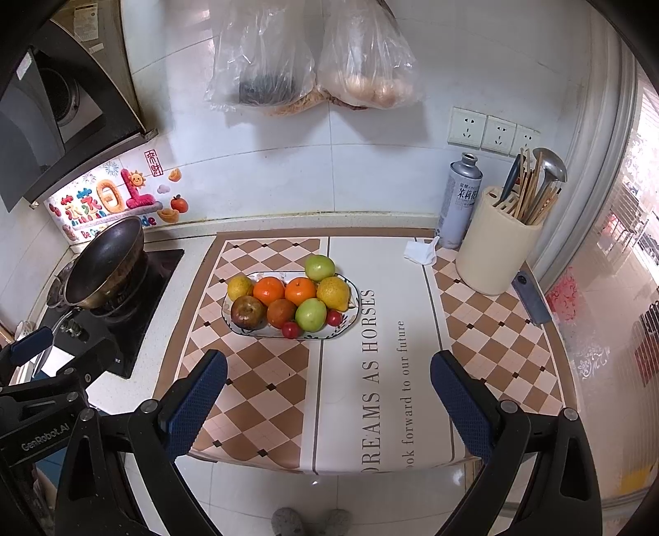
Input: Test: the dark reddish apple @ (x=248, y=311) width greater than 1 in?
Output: yes
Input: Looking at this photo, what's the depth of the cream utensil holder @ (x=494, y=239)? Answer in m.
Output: 0.408
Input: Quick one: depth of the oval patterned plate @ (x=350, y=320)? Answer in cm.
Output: 46.0
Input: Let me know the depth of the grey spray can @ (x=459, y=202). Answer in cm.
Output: 49.8
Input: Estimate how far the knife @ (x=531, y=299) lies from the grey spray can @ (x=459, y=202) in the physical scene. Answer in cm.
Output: 29.9
